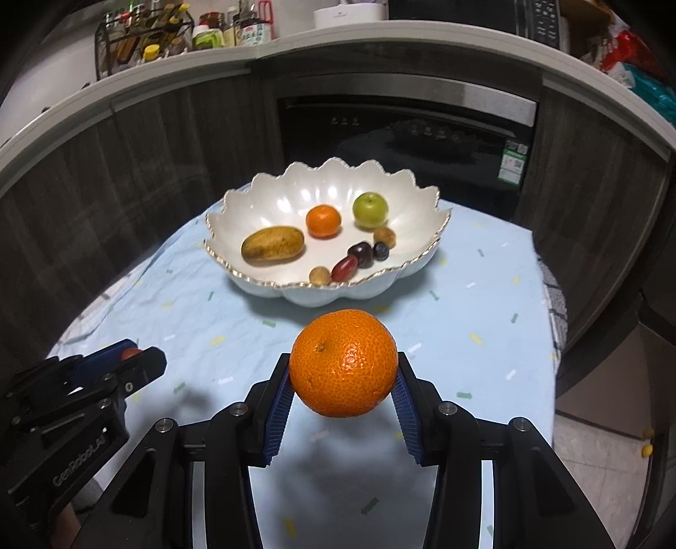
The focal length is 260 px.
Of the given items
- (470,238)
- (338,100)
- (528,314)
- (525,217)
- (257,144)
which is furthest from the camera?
(257,144)

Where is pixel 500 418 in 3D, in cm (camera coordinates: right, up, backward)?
(12.8, -10.3, -16.4)

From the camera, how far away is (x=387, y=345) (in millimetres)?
98

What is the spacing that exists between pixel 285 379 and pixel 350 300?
0.173 metres

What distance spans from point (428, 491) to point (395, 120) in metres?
0.569

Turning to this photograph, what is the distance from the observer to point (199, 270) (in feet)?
1.018

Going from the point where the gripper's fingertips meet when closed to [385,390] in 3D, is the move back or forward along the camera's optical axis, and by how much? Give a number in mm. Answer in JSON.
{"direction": "back", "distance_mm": 36}

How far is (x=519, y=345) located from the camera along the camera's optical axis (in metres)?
0.208

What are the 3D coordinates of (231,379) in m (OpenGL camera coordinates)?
(-0.097, -0.078, -0.206)

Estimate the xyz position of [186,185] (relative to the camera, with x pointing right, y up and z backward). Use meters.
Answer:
(-0.345, 0.234, -0.471)

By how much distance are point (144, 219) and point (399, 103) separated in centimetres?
56.7

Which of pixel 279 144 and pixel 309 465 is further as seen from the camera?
pixel 279 144

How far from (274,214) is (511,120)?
1.453 ft

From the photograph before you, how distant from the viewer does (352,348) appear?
93 mm

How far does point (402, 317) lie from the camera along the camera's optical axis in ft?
0.814

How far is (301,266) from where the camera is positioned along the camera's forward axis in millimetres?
298

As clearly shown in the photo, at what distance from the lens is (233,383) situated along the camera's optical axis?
20.3 centimetres

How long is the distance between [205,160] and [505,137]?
24.53 inches

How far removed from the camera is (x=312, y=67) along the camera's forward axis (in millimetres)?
417

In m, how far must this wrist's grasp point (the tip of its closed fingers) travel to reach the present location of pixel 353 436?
0.083

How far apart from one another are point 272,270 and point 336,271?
7.9cm

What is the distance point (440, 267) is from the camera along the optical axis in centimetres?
29.5

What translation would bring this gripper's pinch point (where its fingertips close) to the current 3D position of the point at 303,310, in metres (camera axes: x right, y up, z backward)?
(-0.039, 0.017, -0.131)

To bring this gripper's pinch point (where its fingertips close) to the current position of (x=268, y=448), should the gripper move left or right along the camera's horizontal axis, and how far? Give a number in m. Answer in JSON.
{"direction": "left", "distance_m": 0.024}

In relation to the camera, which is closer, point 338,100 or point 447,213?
point 447,213

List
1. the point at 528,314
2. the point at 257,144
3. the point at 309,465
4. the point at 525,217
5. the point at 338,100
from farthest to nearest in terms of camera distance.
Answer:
the point at 257,144
the point at 338,100
the point at 525,217
the point at 528,314
the point at 309,465

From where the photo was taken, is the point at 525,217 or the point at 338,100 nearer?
the point at 525,217
